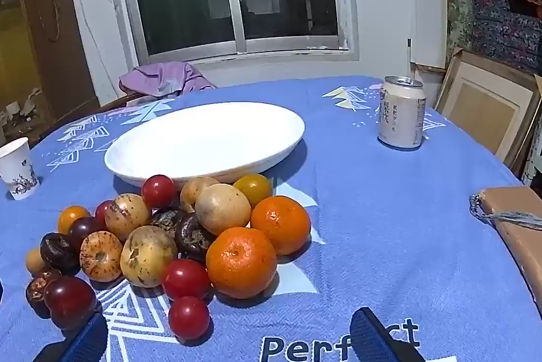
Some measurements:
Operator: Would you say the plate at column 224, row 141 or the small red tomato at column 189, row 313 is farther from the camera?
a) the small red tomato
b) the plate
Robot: b) the plate
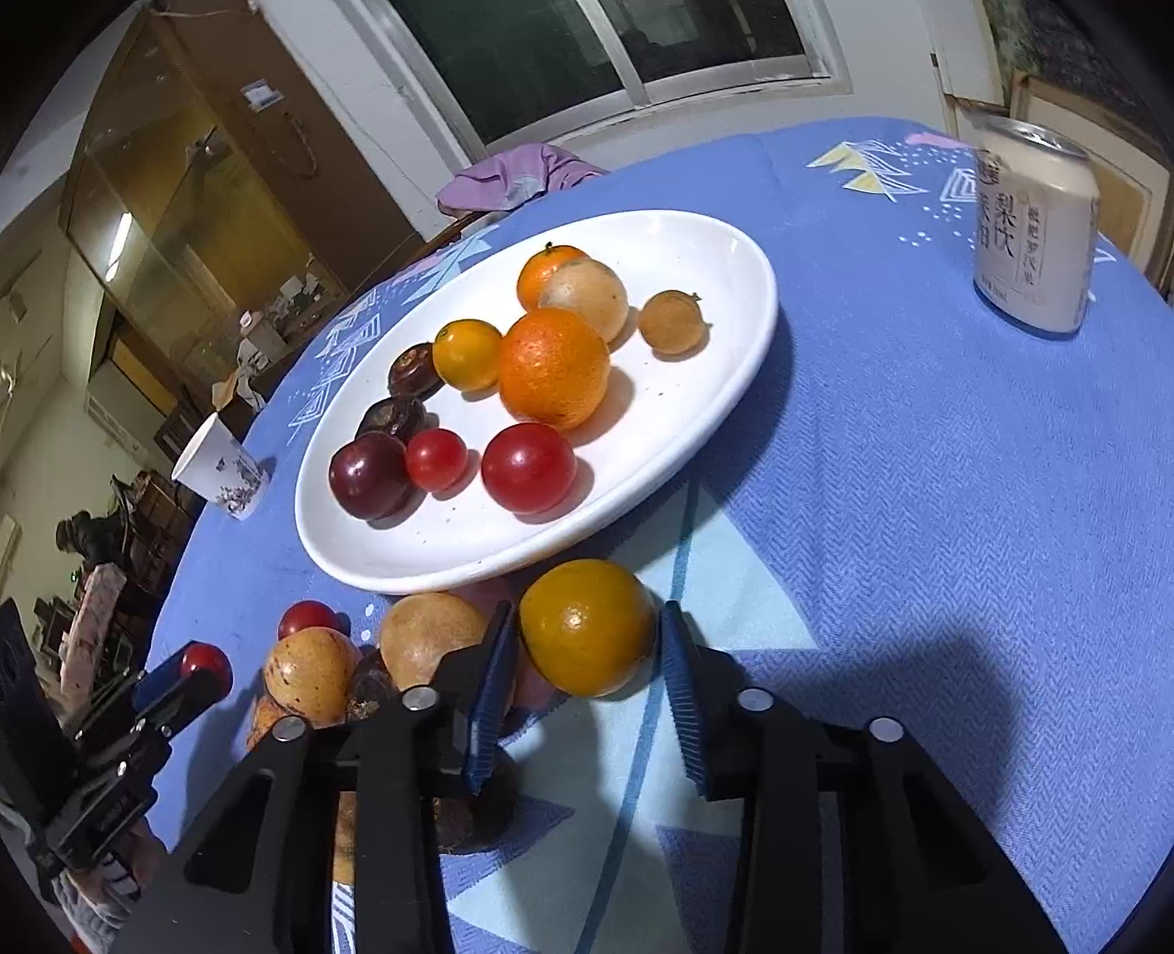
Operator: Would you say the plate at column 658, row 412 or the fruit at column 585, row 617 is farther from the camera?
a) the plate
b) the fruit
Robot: a) the plate
